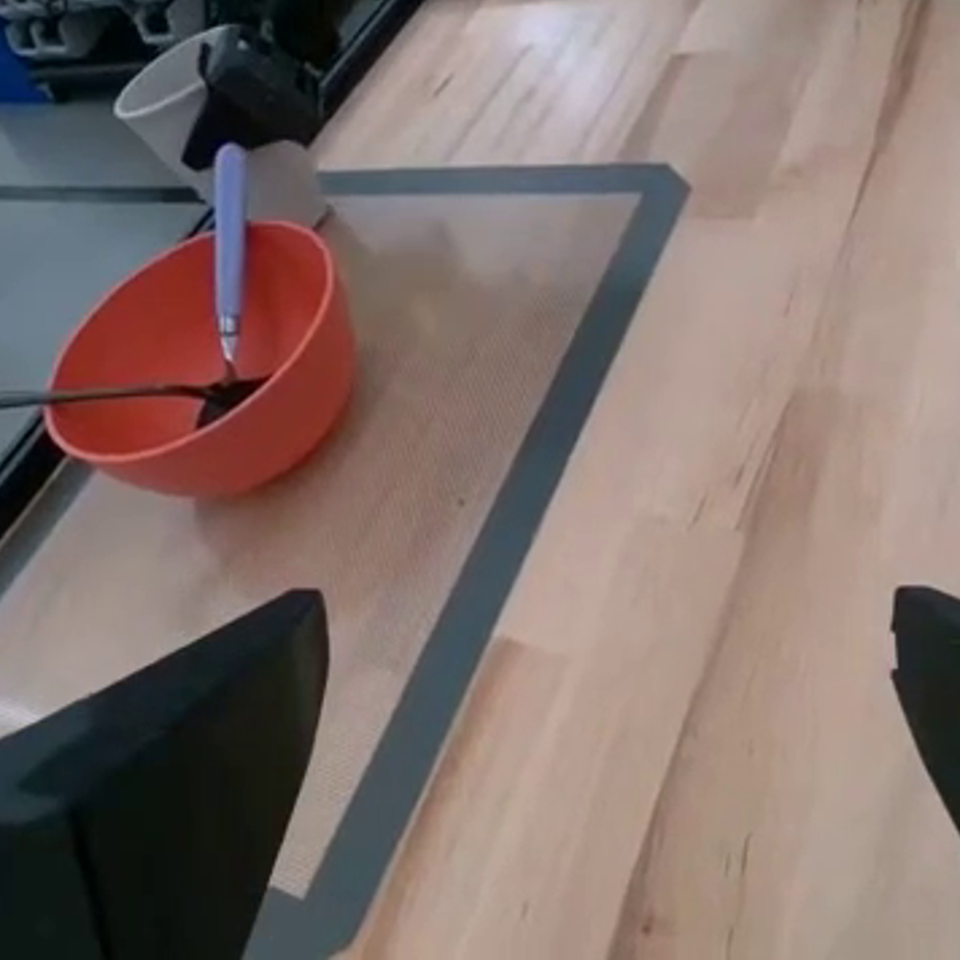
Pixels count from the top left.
Which thirds line would the red bowl at 198,354 have to cross the centre of the frame to reach: left or right? Answer in JSON.
Answer:
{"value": "right"}
If I widen the canvas only on the side where the purple-handled utensil at 230,241 lies relative to the gripper, do I extend the right or left edge? Answer in JSON.
Answer:
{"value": "left"}
